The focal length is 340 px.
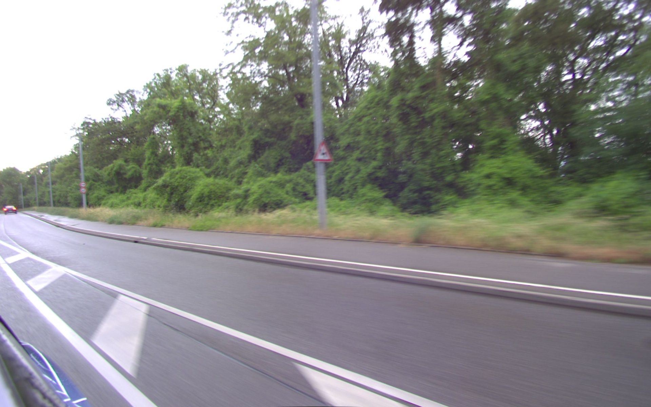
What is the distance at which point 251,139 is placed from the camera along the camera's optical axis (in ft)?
72.3

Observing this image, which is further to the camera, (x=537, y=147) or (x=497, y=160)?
(x=537, y=147)

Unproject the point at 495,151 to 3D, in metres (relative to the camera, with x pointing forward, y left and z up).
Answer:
(14.77, -7.63, 2.16)

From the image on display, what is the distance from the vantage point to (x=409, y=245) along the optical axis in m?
9.21

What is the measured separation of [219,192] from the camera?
20451mm

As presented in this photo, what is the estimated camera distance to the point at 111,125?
55415 mm

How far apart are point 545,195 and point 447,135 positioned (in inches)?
195

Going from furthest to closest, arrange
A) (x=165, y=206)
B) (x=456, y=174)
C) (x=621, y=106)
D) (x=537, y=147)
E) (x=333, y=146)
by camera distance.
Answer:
(x=165, y=206), (x=333, y=146), (x=537, y=147), (x=456, y=174), (x=621, y=106)

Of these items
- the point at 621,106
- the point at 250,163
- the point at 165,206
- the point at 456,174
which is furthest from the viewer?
the point at 165,206

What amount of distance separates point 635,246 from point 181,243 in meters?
12.8

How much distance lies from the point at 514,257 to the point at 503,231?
4.92ft

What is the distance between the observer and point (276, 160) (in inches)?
881

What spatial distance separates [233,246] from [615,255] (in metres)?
9.58

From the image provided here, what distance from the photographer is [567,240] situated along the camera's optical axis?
7.52 m

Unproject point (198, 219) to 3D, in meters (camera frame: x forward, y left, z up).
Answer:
(18.27, 6.59, -0.89)

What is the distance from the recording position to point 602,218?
8.46 m

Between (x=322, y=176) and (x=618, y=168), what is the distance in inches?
533

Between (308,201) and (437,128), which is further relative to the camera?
(308,201)

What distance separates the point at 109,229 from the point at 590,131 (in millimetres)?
25630

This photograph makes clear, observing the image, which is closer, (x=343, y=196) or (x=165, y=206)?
(x=343, y=196)

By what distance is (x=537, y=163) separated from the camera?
13122mm

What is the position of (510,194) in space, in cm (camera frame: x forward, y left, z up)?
(1307, -733, 30)

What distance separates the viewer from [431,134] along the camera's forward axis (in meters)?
16.6
